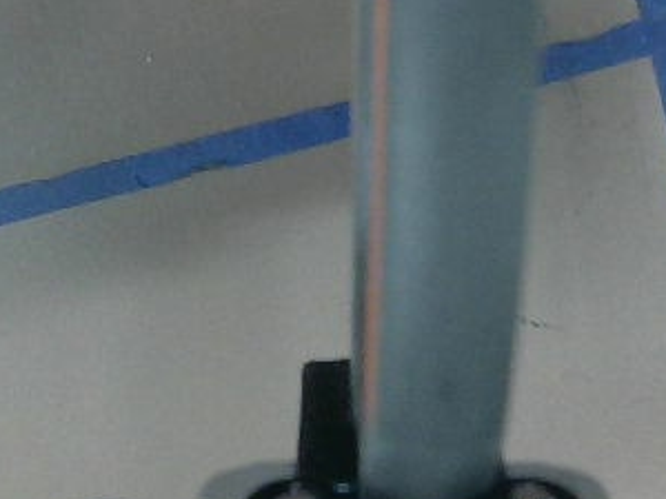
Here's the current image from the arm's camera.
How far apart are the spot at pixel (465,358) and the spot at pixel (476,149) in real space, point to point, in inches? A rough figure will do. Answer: 1 inch
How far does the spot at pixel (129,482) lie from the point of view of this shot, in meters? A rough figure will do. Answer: 0.31 meters
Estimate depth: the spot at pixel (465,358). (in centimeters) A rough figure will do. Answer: 11 centimeters
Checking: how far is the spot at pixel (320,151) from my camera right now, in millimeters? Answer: 288 millimeters
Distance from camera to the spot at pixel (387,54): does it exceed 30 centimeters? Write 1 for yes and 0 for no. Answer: 0
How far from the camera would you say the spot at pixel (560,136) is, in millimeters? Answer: 285 millimeters
